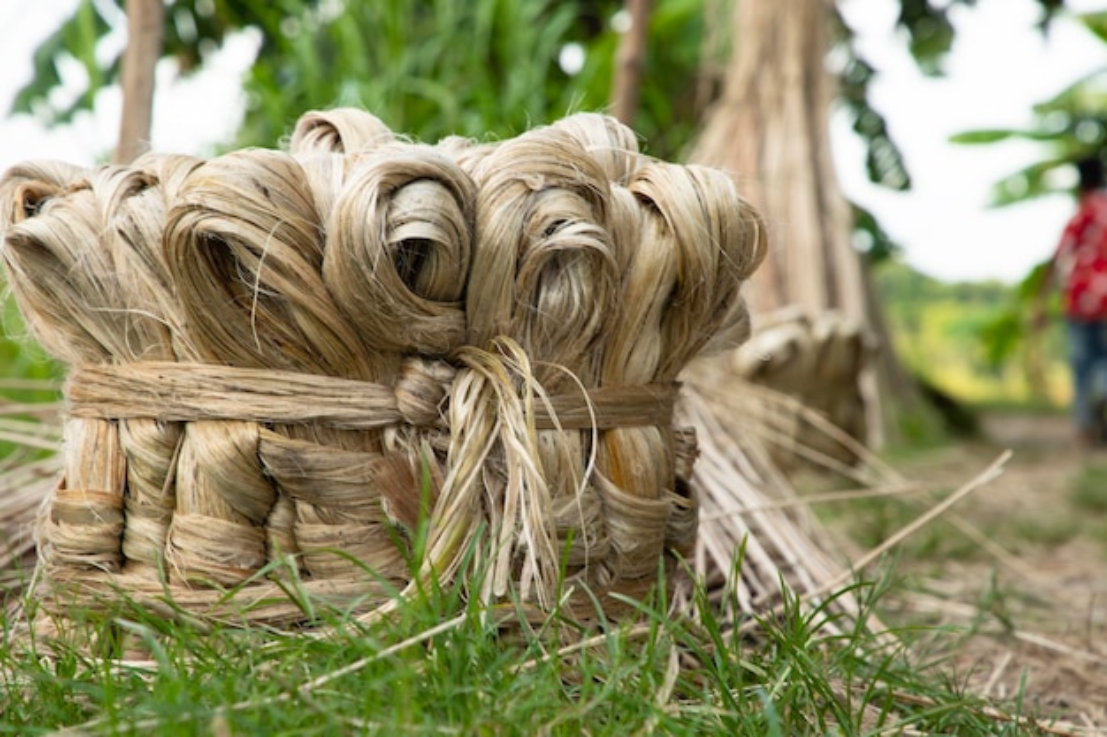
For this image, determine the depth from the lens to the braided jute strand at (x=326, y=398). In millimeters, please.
1639 millimeters
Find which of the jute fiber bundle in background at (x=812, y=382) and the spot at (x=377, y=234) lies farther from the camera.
The jute fiber bundle in background at (x=812, y=382)
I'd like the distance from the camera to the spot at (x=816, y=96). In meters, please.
4.42 meters
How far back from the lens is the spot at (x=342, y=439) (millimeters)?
1650 millimeters
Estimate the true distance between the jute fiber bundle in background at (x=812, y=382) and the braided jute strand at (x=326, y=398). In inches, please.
82 inches
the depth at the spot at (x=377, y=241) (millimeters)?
1598 millimeters
